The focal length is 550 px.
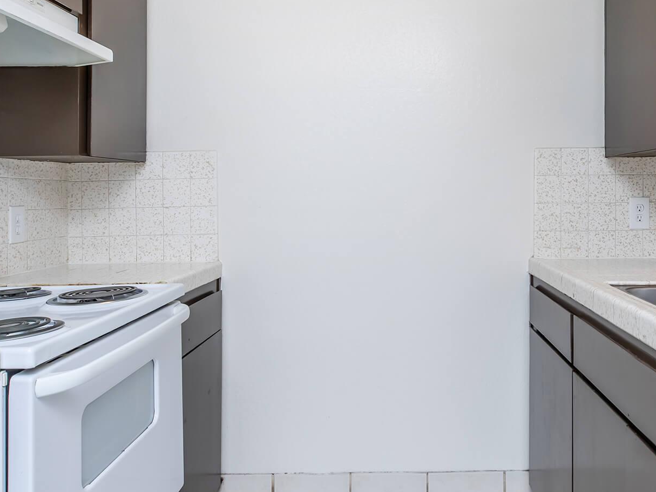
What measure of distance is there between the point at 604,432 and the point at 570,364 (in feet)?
0.92

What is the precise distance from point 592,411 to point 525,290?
77 cm

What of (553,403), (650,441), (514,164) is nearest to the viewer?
(650,441)

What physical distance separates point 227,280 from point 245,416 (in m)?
0.53

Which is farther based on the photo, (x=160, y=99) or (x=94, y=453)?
(x=160, y=99)

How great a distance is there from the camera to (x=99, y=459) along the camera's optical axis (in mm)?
1296

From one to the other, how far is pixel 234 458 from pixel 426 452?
2.45 feet

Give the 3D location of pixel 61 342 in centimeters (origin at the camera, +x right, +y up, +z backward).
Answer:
(-48, -17, -113)

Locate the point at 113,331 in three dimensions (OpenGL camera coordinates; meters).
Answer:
(-0.48, -0.19, -1.37)

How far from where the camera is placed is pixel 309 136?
215cm

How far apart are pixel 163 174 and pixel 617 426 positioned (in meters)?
1.80

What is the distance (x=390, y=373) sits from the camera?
7.16 feet

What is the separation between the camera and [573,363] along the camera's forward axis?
1.52 m

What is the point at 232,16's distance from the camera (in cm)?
215

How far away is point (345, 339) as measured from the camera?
2.20 m

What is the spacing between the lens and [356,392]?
2208mm

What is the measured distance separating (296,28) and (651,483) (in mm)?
1851

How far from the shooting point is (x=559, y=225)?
206 cm

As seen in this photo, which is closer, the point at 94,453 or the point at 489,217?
the point at 94,453

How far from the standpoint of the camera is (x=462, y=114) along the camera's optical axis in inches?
81.2

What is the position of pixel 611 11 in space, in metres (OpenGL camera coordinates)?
(1.06, 0.88, -1.89)

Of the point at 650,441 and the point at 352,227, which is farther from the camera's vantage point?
the point at 352,227

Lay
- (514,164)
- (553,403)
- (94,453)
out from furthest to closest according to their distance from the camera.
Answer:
(514,164), (553,403), (94,453)
